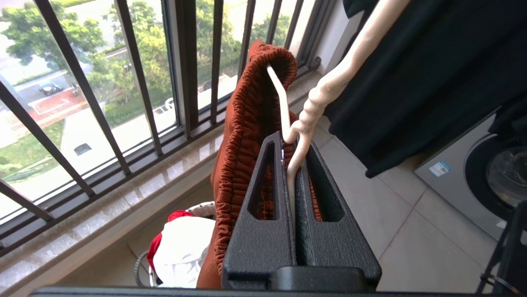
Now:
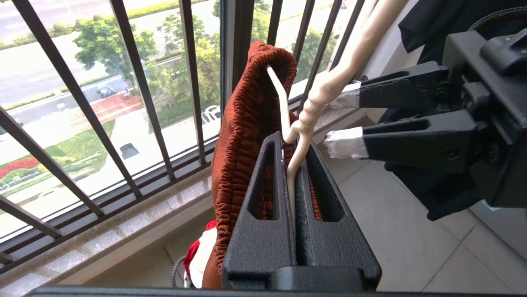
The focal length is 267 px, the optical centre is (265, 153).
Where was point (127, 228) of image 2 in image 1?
[83, 230]
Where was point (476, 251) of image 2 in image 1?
[426, 213]
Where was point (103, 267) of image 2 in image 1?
[59, 274]
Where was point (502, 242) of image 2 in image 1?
[447, 203]
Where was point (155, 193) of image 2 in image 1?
[109, 190]
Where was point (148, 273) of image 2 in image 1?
[113, 274]
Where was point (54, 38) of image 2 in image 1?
out of view
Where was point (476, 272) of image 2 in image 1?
[426, 232]
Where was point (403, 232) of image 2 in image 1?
[362, 204]
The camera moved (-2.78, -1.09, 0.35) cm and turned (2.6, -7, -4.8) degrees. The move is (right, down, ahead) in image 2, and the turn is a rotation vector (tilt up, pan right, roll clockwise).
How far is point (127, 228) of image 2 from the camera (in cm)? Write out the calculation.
In image 1: (83, 230)
Lens distortion: small
Corrected for the turn = (83, 230) rotated by (-2.6, 7, 4.8) degrees = (120, 224)
Disparity in x = 120 - 127 = -7 px, too small to triangulate
Depth by eye ≈ 78.7 cm
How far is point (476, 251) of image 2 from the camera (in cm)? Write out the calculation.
In image 1: (426, 213)
Lens distortion: small
Corrected for the turn = (426, 213) rotated by (-2.6, 7, 4.8) degrees = (470, 248)
Disparity in x = 470 - 476 = -6 px, too small to triangulate
Depth by eye ≈ 127.7 cm
